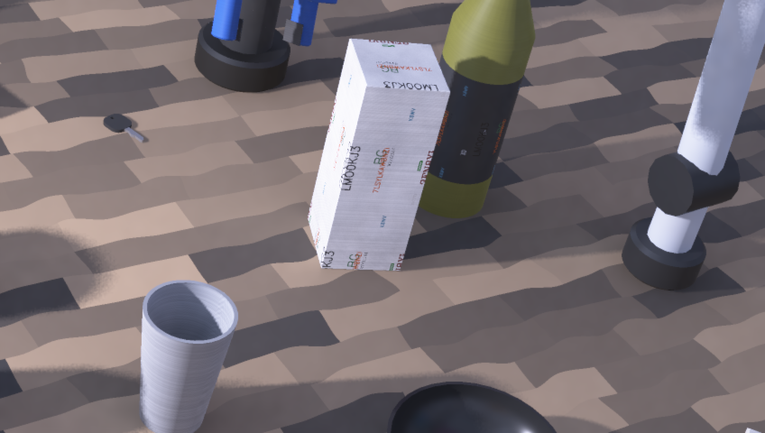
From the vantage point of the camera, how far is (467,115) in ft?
4.759

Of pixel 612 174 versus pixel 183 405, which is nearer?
pixel 183 405

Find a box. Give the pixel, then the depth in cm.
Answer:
[376,154], 135.1 cm

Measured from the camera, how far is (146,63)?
1.616 meters

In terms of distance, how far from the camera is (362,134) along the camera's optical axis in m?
1.335

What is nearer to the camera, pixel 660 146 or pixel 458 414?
pixel 458 414

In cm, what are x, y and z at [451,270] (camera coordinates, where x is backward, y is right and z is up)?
(-145.6, 6.2, -4.8)

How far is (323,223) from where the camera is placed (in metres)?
1.416

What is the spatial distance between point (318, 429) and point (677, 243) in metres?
0.413

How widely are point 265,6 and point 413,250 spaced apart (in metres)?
0.293

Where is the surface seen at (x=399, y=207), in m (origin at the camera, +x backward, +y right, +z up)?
(-1.391, 0.014, 0.008)

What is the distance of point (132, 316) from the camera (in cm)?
131.7

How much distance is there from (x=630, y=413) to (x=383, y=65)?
13.89 inches

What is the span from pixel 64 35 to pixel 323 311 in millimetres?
450

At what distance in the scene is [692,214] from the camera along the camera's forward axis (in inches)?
57.58

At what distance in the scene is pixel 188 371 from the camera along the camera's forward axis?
1171mm

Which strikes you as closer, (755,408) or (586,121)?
(755,408)

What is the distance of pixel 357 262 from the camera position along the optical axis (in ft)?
4.664
